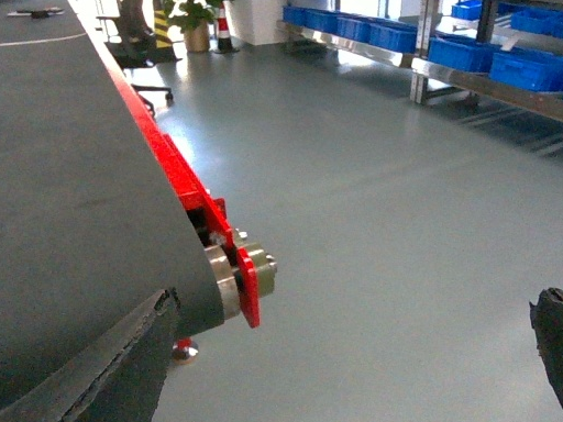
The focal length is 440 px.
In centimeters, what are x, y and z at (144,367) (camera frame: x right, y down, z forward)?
(-2.6, 3.0, 8.6)

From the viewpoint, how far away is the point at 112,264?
0.47 metres

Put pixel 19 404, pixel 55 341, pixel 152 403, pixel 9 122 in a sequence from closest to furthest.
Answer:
1. pixel 19 404
2. pixel 152 403
3. pixel 55 341
4. pixel 9 122

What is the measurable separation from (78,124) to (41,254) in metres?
0.41

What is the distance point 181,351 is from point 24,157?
0.84m

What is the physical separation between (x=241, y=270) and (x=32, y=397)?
1.334 ft

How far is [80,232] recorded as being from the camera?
51.7 centimetres

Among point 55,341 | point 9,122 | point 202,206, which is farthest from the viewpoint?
point 9,122

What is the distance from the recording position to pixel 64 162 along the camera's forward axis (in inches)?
26.85

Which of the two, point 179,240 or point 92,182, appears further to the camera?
point 92,182

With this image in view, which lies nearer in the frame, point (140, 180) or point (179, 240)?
point (179, 240)

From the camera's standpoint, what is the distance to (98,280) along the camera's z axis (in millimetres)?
449

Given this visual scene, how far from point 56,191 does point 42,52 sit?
2.974ft

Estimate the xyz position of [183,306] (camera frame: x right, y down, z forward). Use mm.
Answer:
(-98, 95, 450)

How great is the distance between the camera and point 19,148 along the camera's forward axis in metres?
0.73

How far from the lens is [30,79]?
3.497 feet

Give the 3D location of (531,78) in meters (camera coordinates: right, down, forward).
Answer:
(1.361, -0.722, 2.286)

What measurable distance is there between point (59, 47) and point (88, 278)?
1160 millimetres

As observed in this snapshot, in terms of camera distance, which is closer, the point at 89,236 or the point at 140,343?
the point at 140,343

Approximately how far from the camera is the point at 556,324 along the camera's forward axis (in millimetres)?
87

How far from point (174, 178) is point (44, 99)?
1.634 feet

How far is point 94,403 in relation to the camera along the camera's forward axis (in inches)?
2.75

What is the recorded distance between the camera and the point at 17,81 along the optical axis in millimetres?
1050
